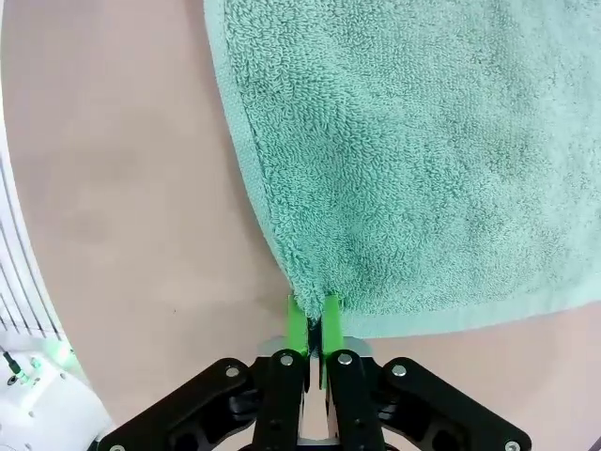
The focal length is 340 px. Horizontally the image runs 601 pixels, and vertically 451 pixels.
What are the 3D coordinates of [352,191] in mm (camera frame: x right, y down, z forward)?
(19, -15, 124)

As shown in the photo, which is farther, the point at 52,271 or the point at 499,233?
the point at 52,271

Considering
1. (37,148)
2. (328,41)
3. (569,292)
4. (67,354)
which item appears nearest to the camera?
(328,41)

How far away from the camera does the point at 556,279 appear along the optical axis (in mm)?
142

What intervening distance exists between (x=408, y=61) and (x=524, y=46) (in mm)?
52

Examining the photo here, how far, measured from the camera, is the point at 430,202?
0.407 feet

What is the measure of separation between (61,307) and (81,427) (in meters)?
0.312

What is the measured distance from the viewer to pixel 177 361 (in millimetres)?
175

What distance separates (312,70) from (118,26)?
0.274 feet

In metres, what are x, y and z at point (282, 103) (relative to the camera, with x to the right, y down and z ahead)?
(-0.007, -0.045, 0.112)

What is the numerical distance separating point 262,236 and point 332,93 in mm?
66

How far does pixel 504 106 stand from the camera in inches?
4.35

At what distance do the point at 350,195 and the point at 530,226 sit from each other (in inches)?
3.29

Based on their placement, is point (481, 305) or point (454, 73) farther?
point (481, 305)

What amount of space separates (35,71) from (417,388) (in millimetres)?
200

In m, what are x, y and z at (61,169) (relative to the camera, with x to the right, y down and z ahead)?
(-0.112, -0.030, 0.129)

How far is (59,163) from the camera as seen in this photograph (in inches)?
5.04

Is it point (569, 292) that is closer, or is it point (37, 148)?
point (37, 148)

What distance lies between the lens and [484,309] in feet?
0.489

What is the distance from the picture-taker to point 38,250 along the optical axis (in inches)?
5.73

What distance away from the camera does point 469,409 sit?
81 millimetres

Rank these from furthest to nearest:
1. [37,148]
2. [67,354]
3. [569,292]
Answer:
1. [67,354]
2. [569,292]
3. [37,148]

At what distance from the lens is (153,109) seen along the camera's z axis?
0.122 m
